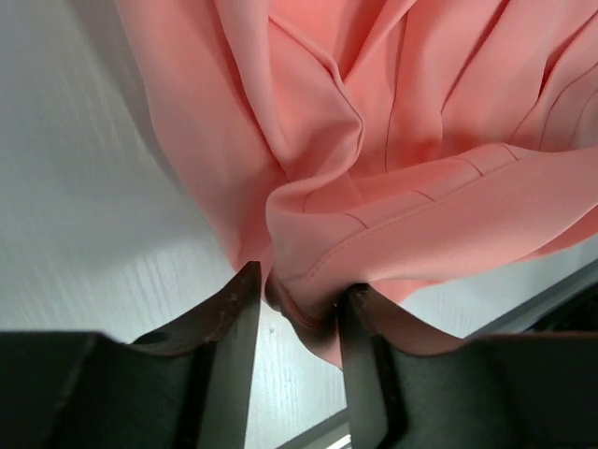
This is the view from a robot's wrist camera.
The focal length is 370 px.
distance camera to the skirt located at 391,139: 19 centimetres
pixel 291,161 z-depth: 16 centimetres
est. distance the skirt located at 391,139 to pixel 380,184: 3 centimetres
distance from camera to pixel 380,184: 17 centimetres
